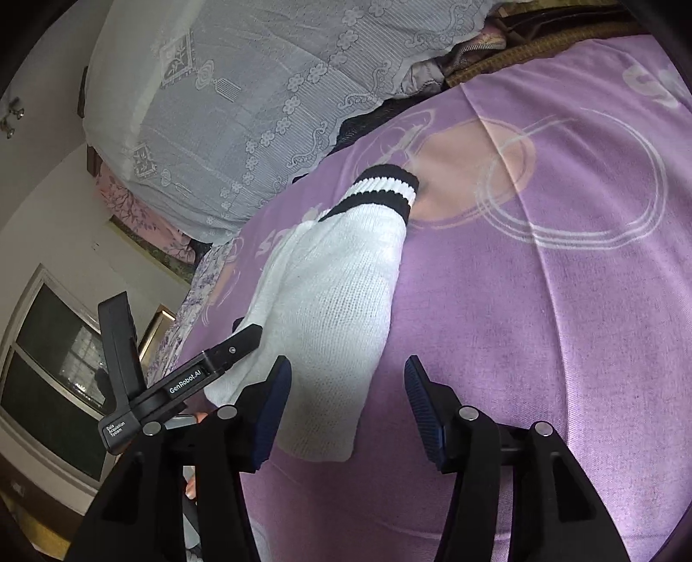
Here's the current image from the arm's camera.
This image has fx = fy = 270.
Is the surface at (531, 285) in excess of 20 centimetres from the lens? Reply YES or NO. NO
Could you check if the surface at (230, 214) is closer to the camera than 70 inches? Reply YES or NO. YES
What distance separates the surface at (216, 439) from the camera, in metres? 0.061 metres
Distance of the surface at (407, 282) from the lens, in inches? 7.1 inches
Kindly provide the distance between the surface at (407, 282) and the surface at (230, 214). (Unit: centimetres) 87.5 centimetres
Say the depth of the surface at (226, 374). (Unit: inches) 8.4 inches
